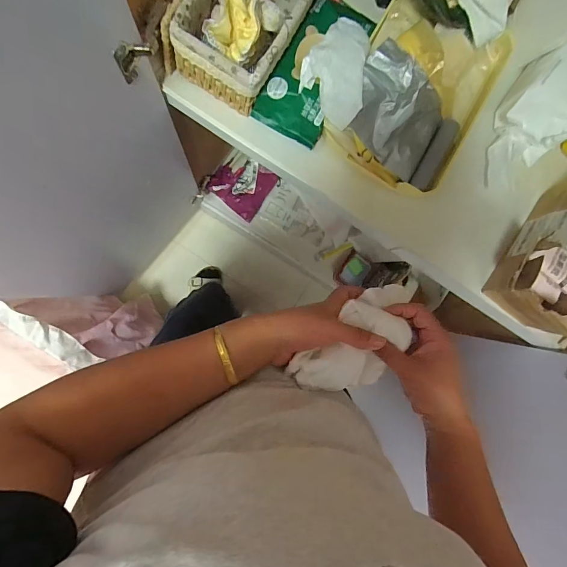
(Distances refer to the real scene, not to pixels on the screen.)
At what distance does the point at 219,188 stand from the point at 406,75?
699mm

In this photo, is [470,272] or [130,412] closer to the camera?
[130,412]

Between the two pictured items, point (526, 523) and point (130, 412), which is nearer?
point (130, 412)

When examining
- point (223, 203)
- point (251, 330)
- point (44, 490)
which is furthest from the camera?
point (223, 203)

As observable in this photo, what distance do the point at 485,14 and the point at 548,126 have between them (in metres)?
0.183

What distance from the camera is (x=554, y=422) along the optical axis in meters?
0.551

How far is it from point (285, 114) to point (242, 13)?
0.123 meters

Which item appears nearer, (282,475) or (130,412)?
(282,475)

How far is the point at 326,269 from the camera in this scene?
114.9 cm

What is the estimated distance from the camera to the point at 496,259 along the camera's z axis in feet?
1.884

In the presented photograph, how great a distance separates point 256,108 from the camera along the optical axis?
1.641ft

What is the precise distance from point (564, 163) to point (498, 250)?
198 millimetres

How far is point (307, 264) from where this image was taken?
3.837ft

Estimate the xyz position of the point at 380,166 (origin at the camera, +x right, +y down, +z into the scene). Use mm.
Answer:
(138, -168, 509)

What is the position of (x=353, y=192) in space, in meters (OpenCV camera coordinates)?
(0.115, -0.150, 0.585)

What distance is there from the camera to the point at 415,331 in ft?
1.262

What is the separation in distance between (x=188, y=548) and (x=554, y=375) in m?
0.625

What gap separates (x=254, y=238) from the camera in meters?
1.181

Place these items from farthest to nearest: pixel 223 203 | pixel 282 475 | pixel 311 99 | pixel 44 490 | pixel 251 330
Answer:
pixel 223 203 > pixel 311 99 > pixel 251 330 > pixel 44 490 > pixel 282 475

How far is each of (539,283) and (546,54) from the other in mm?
340

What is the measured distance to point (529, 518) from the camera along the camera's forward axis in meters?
0.570

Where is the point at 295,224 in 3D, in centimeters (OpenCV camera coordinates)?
(3.8, -19.3, 115.6)

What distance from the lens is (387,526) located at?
177mm
